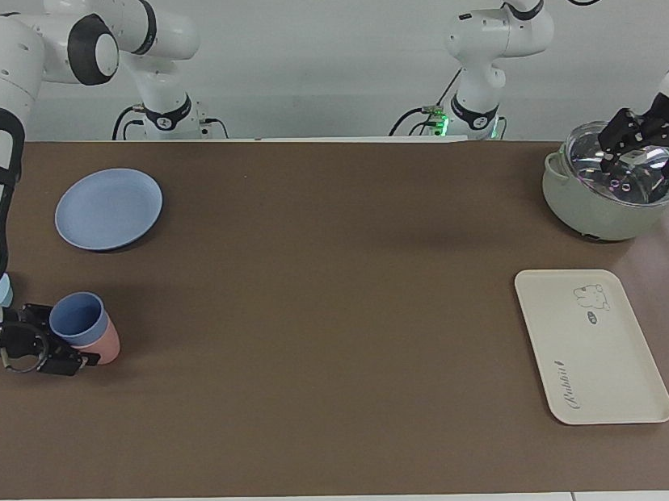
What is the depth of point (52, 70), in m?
0.81
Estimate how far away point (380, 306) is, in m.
0.98
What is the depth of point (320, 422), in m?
0.85
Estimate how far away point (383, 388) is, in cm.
88.6
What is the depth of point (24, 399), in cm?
86.2
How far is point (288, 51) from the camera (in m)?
1.74
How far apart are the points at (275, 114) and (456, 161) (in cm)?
95.0
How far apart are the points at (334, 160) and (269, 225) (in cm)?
24.5
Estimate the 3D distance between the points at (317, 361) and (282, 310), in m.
0.12
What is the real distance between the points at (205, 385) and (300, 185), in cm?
50.2
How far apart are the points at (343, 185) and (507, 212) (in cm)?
37.7
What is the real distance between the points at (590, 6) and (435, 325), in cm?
135.9
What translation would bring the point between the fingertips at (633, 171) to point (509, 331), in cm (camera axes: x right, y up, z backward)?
-10.3, -27.9, -21.9
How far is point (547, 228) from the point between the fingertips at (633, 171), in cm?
37.5
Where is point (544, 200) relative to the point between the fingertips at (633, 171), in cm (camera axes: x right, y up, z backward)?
4.1, -1.4, -39.0
